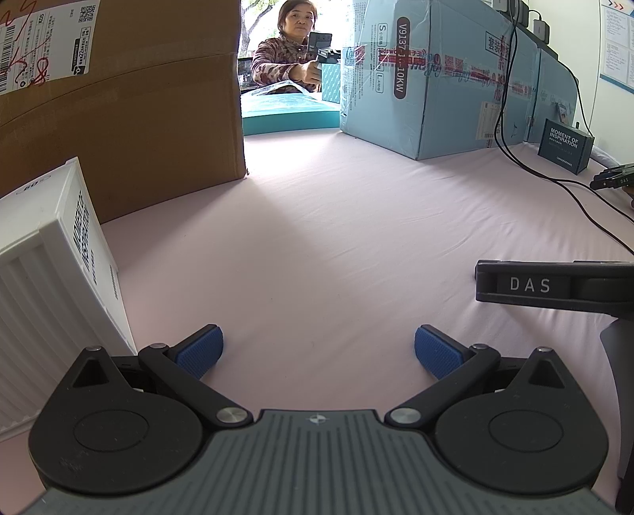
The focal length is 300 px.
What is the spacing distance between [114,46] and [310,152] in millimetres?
294

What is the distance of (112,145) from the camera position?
21.7cm

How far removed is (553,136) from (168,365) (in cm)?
77.3

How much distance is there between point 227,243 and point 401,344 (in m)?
0.149

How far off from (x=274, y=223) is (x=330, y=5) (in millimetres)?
4031

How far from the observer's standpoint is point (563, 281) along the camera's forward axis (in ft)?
0.364

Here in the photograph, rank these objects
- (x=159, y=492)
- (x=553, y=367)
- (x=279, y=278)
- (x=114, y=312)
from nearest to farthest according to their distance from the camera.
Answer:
(x=159, y=492)
(x=553, y=367)
(x=114, y=312)
(x=279, y=278)

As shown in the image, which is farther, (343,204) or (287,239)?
(343,204)

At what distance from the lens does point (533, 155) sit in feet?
1.702

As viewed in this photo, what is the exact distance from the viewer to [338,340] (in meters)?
0.156

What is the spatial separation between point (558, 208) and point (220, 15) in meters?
0.464

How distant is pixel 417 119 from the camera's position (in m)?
0.355

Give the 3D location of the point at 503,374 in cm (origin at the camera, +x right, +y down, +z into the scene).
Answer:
(6.2, 3.8, 8.0)

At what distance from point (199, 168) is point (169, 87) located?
0.095m

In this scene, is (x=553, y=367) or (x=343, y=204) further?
(x=343, y=204)

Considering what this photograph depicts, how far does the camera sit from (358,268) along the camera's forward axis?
8.01 inches

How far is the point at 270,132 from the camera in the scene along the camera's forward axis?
19.58 inches

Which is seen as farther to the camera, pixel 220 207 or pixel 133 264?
pixel 220 207

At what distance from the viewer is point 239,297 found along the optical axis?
0.592 ft

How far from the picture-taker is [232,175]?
0.319 meters

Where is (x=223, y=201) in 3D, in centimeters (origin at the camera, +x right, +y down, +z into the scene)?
(-9.4, -5.9, 28.3)

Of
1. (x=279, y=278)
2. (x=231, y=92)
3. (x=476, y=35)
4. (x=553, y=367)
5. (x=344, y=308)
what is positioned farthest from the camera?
(x=476, y=35)

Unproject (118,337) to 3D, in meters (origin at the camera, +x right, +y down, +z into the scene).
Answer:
(-0.090, 0.035, 0.109)
